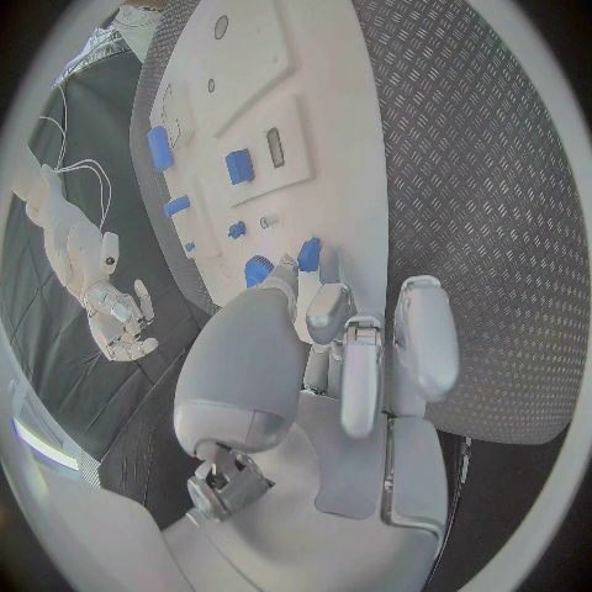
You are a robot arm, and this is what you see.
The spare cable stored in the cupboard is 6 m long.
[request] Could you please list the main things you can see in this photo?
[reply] I can see two robot hands, several blue pieces, pale panels with holes, a patterned grey surface and some thin white cables.
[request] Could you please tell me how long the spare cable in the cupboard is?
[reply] It is 6 m long.
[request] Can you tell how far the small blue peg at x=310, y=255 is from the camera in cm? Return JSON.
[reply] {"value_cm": 13.3}
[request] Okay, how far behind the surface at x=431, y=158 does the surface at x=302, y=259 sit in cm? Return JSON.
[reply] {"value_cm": 6.3}
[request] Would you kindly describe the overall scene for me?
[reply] A robot hand with pale grey fingers reaches towards a white surface that holds several blue pieces and panels with cut-out holes. A second robot hand is visible on the left against dark fabric. A grey surface with a textured metallic pattern lies beneath and beside the white area.
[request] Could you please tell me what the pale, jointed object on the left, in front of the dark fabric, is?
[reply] A robot arm and hand.
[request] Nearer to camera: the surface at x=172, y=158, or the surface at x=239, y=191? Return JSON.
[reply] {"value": "surface at x=239, y=191"}
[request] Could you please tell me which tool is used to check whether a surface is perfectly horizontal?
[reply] A spirit level.
